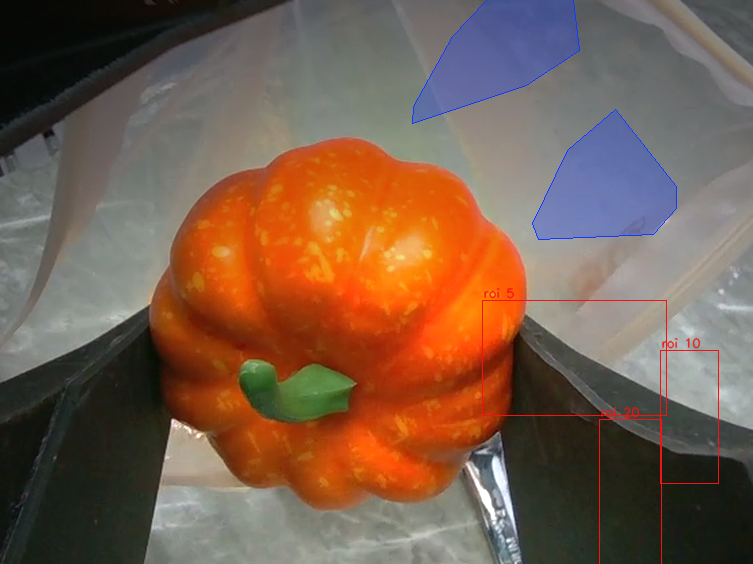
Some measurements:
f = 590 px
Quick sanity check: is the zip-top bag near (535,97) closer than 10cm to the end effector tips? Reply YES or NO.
NO
